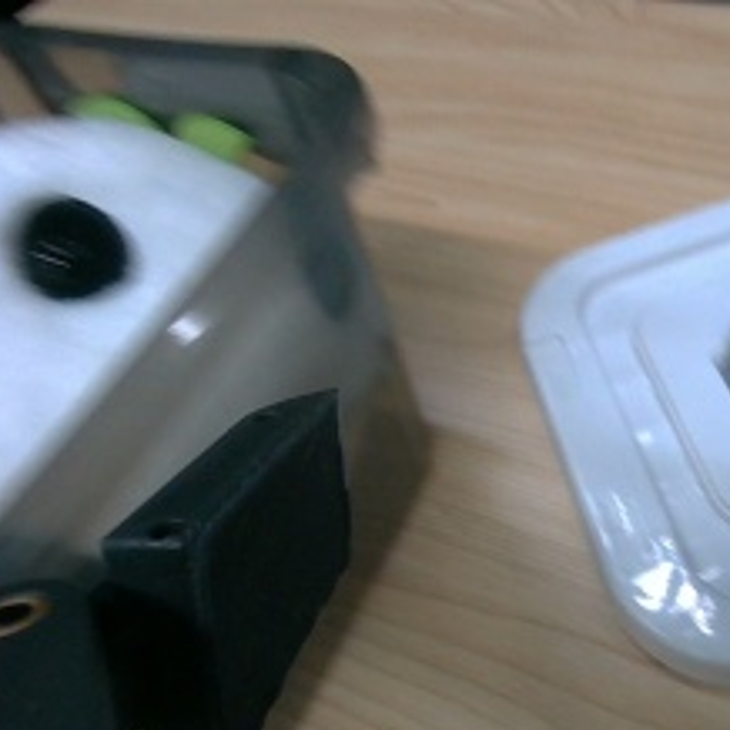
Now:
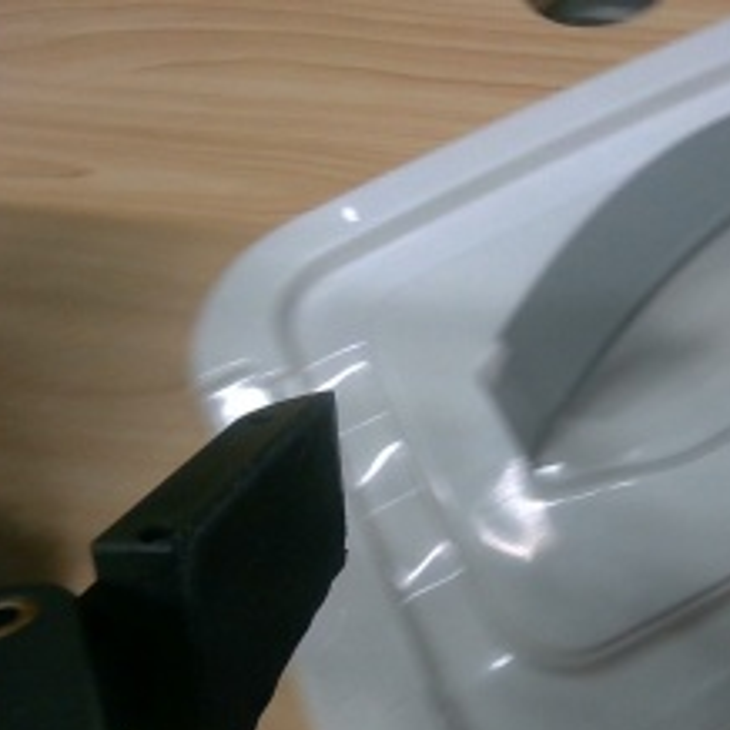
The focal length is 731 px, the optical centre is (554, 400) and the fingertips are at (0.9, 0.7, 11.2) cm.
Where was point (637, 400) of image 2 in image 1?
out of view
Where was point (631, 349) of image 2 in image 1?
out of view
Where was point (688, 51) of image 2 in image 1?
out of view
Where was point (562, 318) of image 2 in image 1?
out of view
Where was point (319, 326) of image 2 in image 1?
[603, 317]
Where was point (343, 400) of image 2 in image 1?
[620, 363]
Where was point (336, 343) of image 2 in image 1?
[615, 328]
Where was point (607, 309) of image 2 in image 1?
out of view
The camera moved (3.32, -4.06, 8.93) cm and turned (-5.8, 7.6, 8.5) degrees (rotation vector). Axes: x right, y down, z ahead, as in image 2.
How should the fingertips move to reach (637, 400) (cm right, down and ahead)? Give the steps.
Same point in image 1: out of view, so can't triangulate
Depth by eye ~ 16.1 cm
Right of the camera = (x - centre x) * depth / focal length = (637 - 554) * 16.1 / 731 = 1.8 cm
Down from the camera = (y - centre y) * depth / focal length = (400 - 400) * 16.1 / 731 = 0.0 cm
From the fingertips = (right, down, depth) - fingertips = (1.8, 0.0, 16.1) - (0.9, 0.7, 11.2) = (0.9, -0.7, 4.9) cm
Would closing now pinch that exact spot? no
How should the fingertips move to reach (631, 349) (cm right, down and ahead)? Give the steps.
Same point in image 1: out of view, so can't triangulate
Depth by eye ~ 16.3 cm
Right of the camera = (x - centre x) * depth / focal length = (631 - 554) * 16.3 / 731 = 1.7 cm
Down from the camera = (y - centre y) * depth / focal length = (349 - 400) * 16.3 / 731 = -1.1 cm
From the fingertips = (right, down, depth) - fingertips = (1.7, -1.1, 16.3) - (0.9, 0.7, 11.2) = (0.8, -1.8, 5.1) cm
Would closing now pinch that exact spot? no
